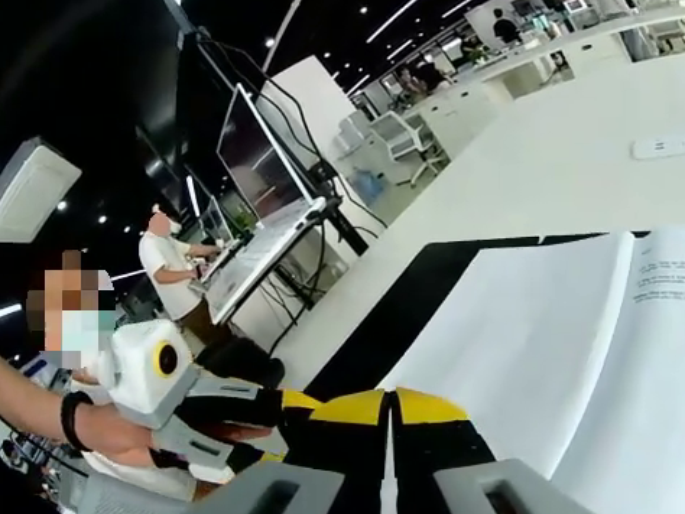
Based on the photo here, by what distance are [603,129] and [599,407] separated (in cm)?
43.9

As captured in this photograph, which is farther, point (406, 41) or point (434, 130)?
point (406, 41)

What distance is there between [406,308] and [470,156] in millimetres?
450

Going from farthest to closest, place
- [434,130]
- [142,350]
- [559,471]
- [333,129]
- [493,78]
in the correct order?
[333,129] → [434,130] → [493,78] → [142,350] → [559,471]

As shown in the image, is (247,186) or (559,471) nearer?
(559,471)

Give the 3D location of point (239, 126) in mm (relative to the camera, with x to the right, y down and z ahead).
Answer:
(-199, -241, 511)

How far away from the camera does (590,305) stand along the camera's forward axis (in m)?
0.158

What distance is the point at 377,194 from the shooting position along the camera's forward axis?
388.9 cm

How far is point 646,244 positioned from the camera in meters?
0.142

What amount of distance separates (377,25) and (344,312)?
5.647 m

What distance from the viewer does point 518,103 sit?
2.414 feet

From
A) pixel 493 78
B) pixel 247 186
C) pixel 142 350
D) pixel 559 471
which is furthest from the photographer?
pixel 493 78

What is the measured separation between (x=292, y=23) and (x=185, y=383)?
175.83 inches

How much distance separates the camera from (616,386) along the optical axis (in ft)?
0.341

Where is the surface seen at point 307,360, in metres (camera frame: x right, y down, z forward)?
(-0.051, 0.140, 0.399)

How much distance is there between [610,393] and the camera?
4.10 inches

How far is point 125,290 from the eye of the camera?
4.643m

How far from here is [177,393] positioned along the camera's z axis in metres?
0.192

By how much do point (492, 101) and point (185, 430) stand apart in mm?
2618

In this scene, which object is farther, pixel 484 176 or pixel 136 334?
pixel 484 176

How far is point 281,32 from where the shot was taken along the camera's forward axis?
3.060 m

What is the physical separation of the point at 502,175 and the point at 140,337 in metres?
0.511

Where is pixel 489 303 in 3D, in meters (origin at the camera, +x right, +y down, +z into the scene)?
(0.130, 0.042, 0.247)
